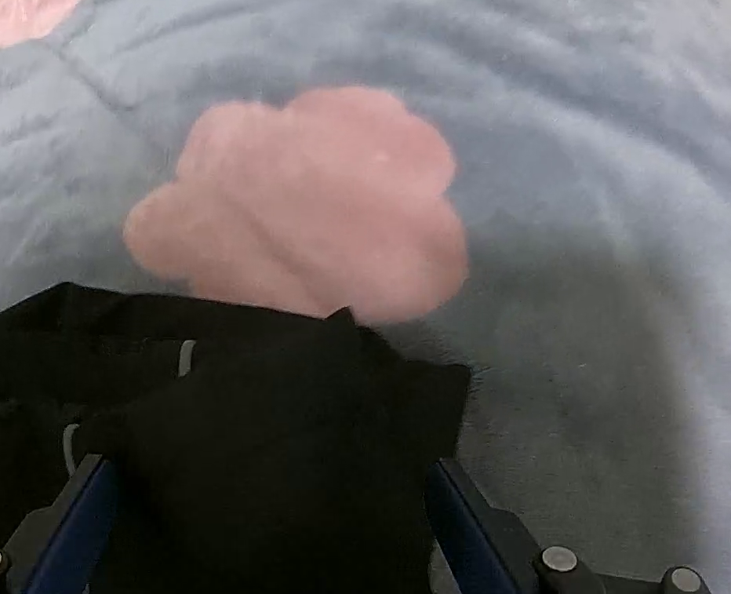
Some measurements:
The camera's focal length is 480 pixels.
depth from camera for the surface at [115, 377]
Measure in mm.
157 mm

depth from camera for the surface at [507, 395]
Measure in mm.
166 mm

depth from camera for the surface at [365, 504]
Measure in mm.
131 mm

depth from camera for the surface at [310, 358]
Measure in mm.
141 mm

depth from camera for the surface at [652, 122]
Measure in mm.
197 mm

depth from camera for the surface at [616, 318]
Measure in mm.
171 mm

